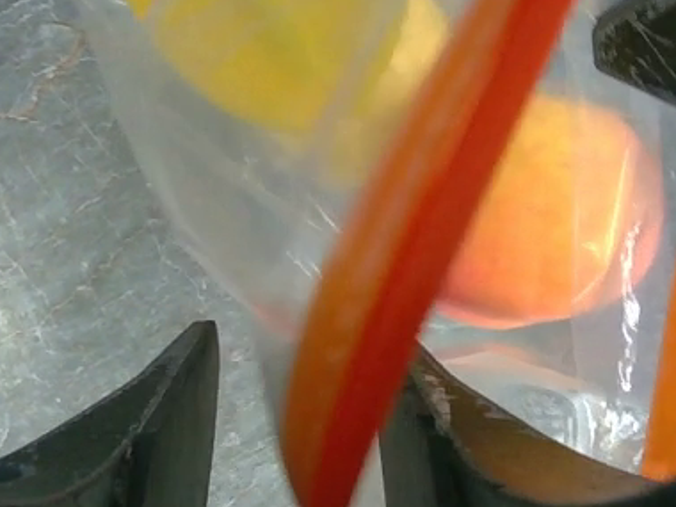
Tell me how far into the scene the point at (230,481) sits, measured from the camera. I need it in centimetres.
29.6 centimetres
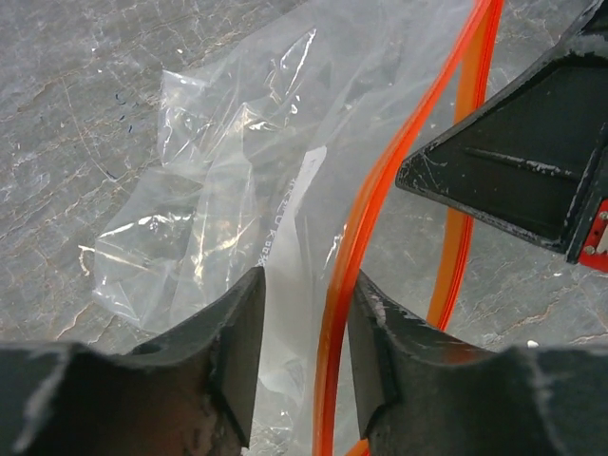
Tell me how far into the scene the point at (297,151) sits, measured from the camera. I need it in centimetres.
29.8 centimetres
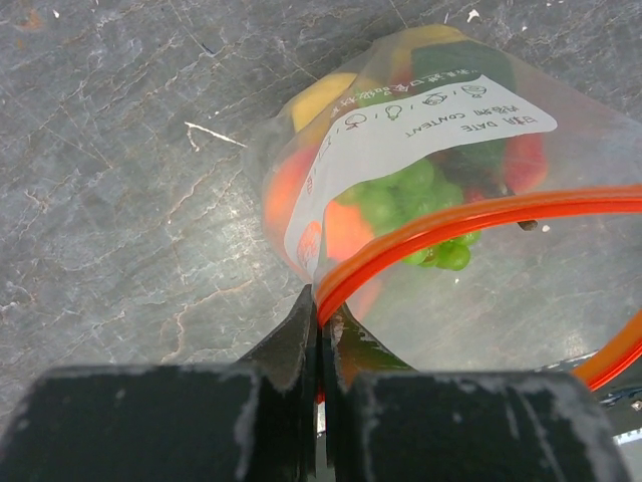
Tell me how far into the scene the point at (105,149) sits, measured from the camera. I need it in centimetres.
32.6 centimetres
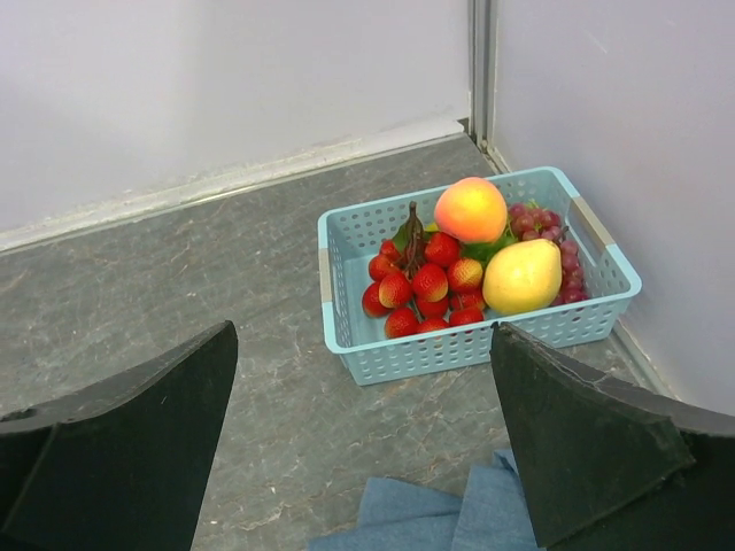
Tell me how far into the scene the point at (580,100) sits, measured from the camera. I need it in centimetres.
48.8 centimetres
